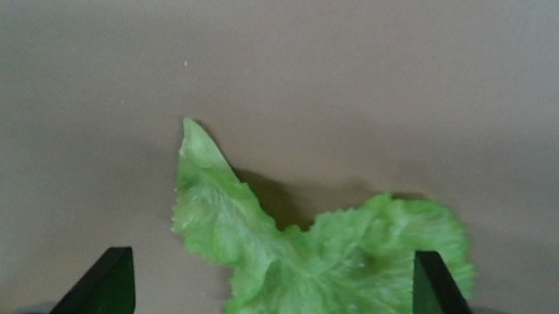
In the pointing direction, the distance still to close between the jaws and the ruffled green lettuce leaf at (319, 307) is 6.2 centimeters.
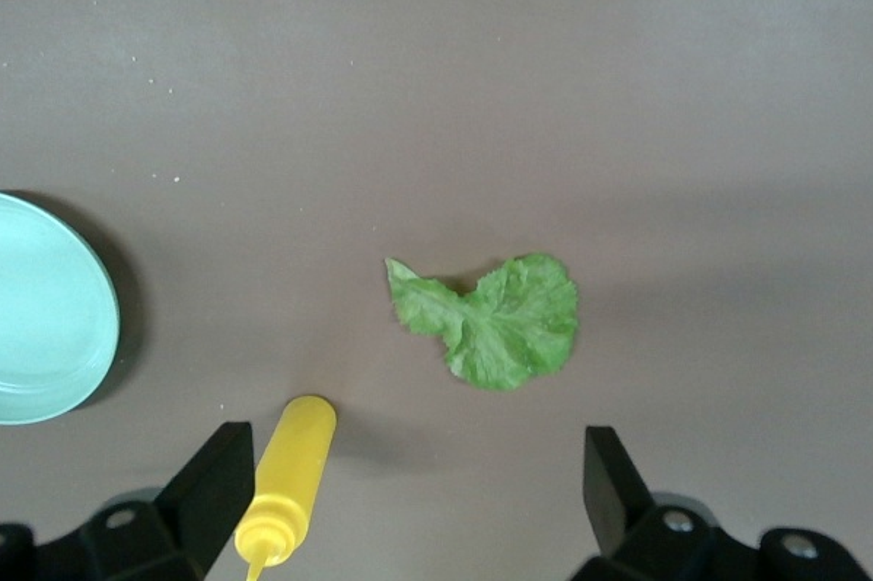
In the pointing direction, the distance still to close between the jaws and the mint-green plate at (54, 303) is 30.3 centimeters.
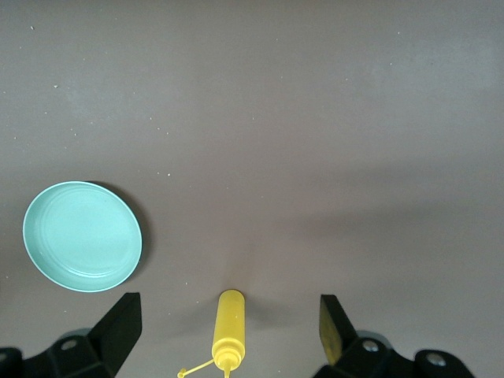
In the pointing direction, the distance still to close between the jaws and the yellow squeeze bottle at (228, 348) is 22.5 centimeters.
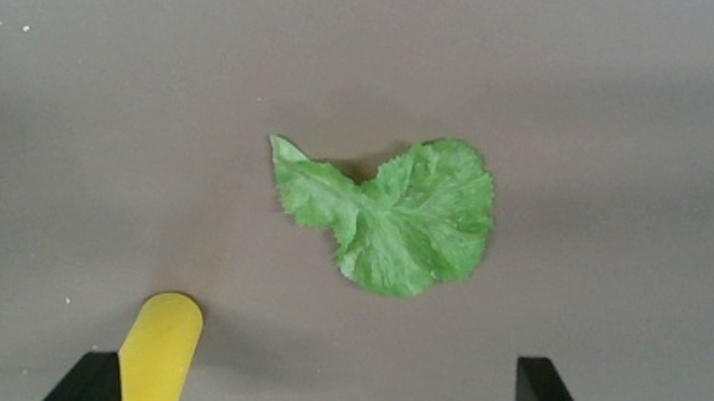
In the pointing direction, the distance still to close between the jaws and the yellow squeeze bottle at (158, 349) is 25.9 centimeters.
